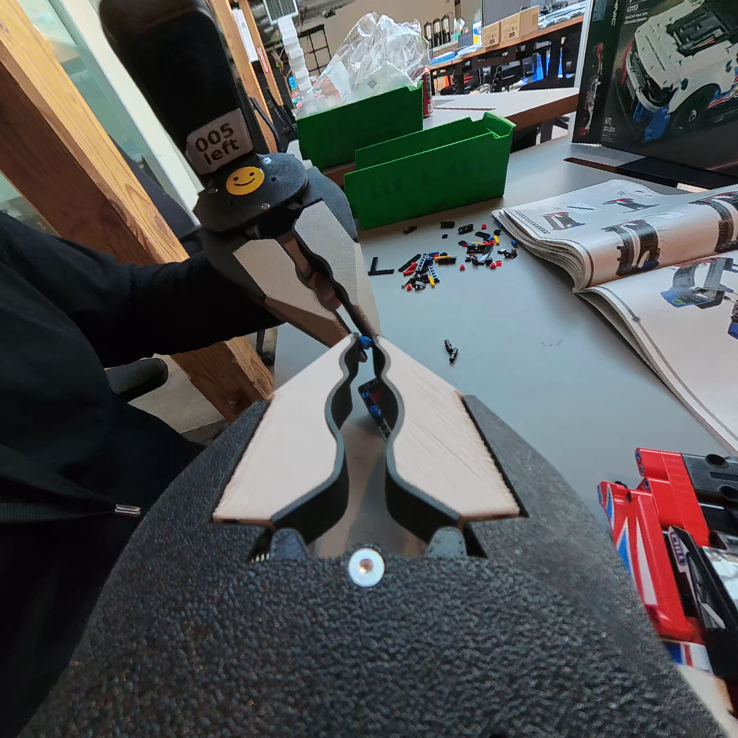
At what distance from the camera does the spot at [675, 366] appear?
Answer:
around 22.9 cm
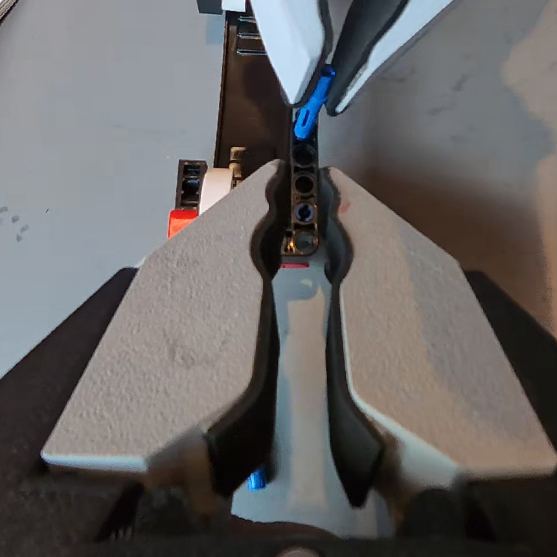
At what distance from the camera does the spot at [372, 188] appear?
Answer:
around 16.1 cm
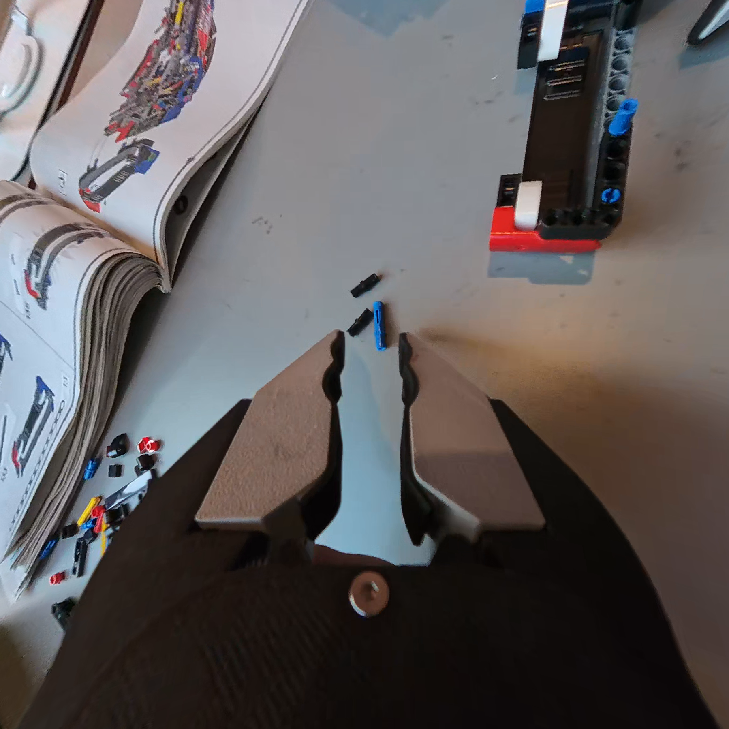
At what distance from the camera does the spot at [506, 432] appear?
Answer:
around 8.3 cm
